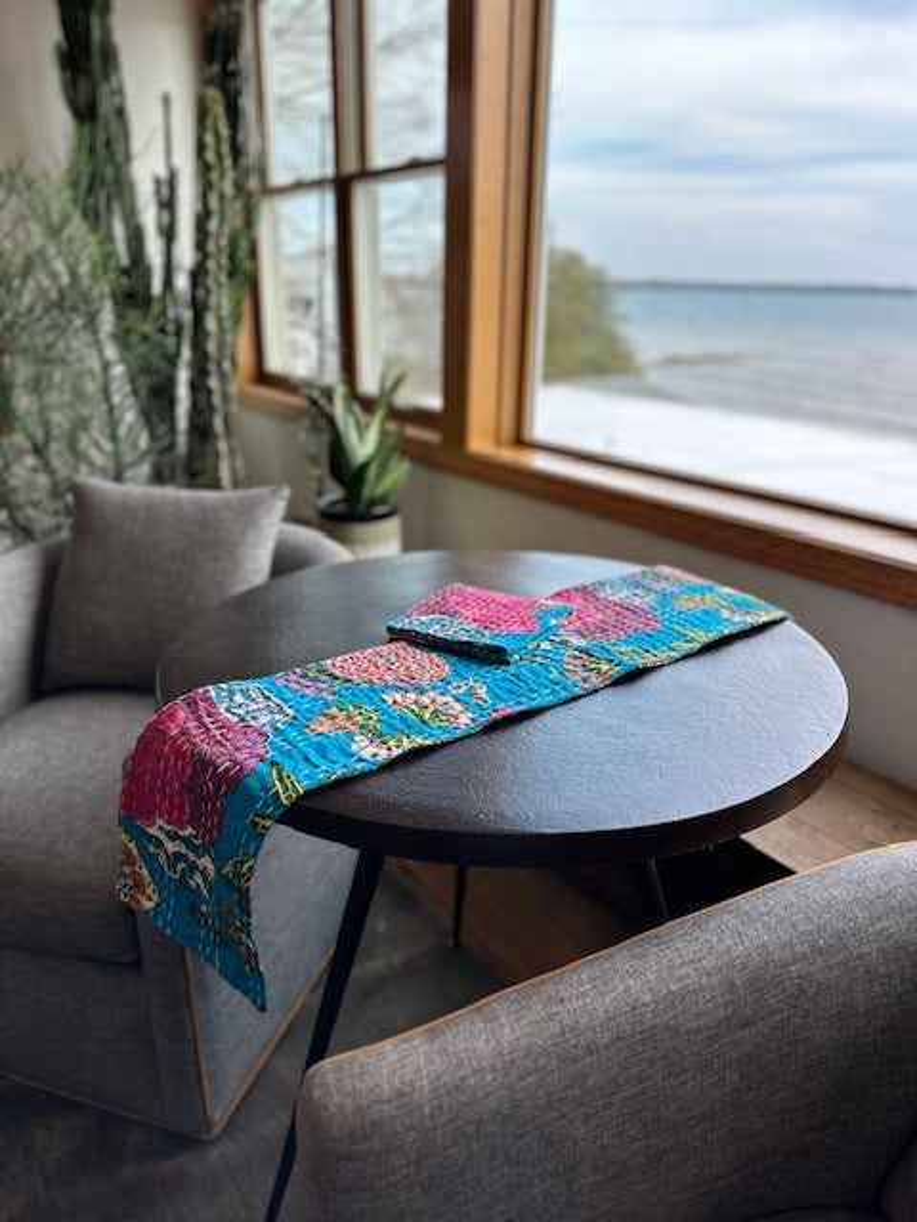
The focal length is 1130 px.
The blue table runner at (371, 726) sits 1.3 metres from the camera.
The round dark table at (549, 758) sits 1.2 metres from the camera.
The spot at pixel (81, 604) sits 1.9 metres from the camera.
